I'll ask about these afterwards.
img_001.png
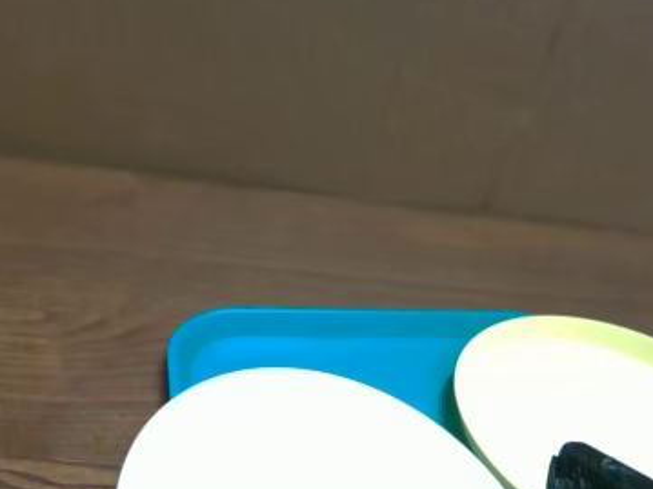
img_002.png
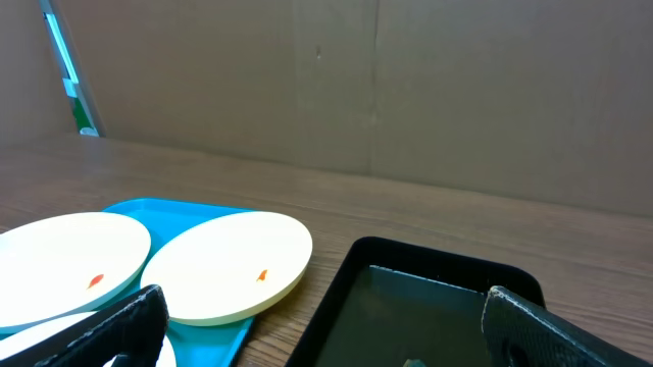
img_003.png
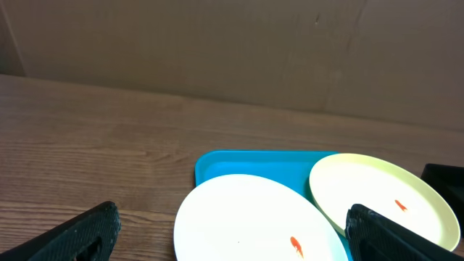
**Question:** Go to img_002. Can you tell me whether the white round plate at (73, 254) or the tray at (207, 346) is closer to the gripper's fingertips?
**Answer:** tray

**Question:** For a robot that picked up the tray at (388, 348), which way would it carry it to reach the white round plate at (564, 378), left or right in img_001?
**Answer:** right

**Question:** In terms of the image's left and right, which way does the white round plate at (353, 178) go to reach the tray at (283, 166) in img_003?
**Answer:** left

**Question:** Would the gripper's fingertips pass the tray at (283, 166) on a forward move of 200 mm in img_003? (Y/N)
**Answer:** N

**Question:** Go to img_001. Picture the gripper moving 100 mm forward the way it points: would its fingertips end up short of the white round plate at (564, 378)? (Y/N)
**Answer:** Y

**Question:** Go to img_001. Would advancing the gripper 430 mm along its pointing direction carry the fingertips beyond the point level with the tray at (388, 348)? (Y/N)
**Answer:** Y

